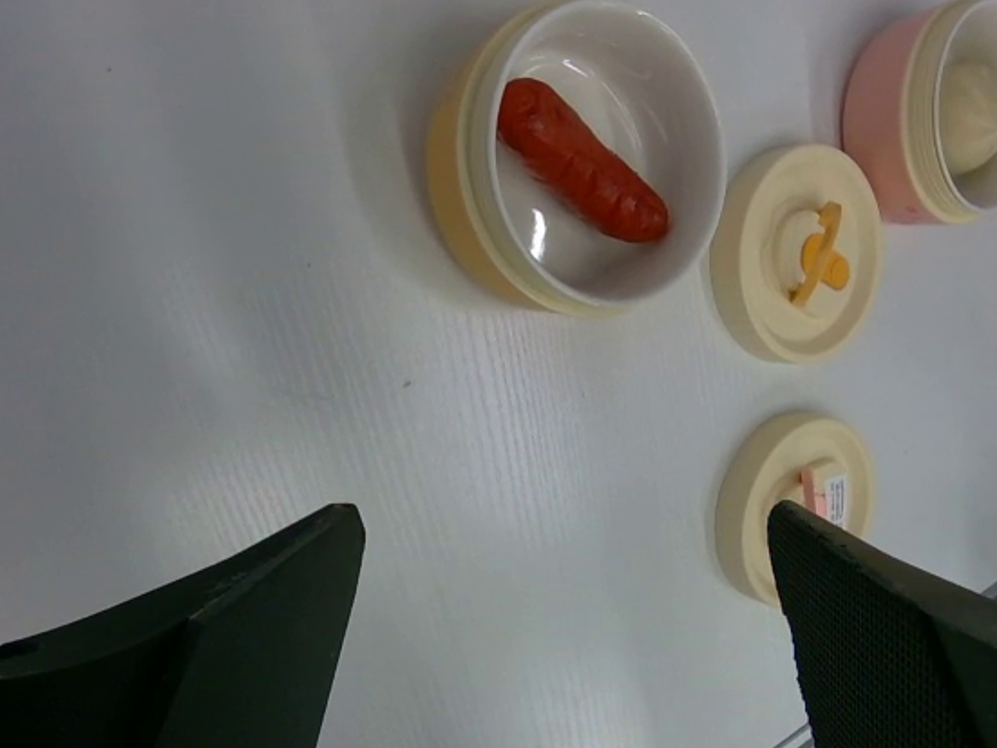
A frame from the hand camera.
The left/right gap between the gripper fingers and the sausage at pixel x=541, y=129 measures 0.7 cm left.
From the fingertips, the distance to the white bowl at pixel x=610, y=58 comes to 21.5 cm.
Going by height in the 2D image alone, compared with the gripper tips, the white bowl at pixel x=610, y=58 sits higher.
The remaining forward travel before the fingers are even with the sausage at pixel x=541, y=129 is 15.7 cm.
